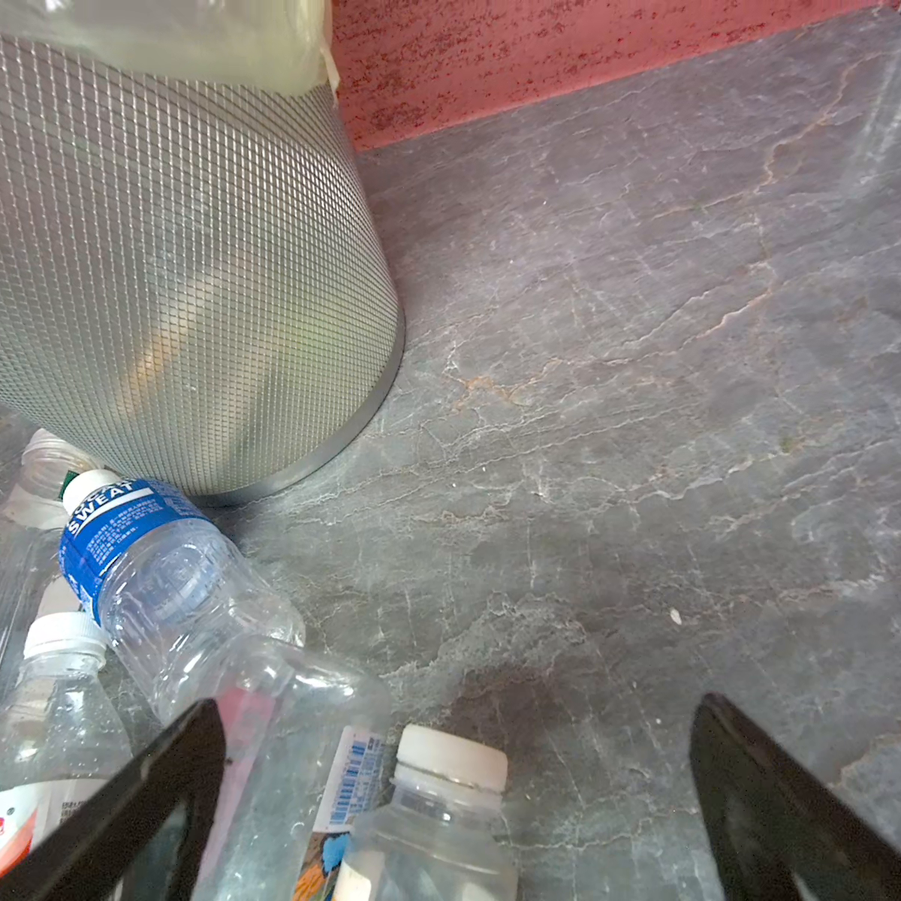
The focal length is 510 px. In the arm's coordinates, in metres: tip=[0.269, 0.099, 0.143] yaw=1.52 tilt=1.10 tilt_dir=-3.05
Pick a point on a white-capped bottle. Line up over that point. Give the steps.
White-capped bottle: pixel (442, 826)
Going straight down, the gripper lands at: (539, 775)
Error right in the image: about -0.028 m
Error up in the image: about -0.014 m
Image right, in the arm's axes = (cos(yaw), sin(yaw)) = (cos(1.52), sin(1.52)) = (0.051, 0.999)
Image up, in the arm's axes = (-sin(yaw), cos(yaw)) = (-0.999, 0.051)
Move = error right * image right + error up * image up = -0.028 * (0.051, 0.999) + (-0.014) * (-0.999, 0.051) = (0.013, -0.029) m
Goal = tip + move = (0.269, 0.099) + (0.013, -0.029) = (0.282, 0.070) m
Distance to move = sqrt(0.013^2 + (-0.029)^2) = 0.032 m
Lined up before moving (within 0.02 m)? 0.032 >= 0.02, so no
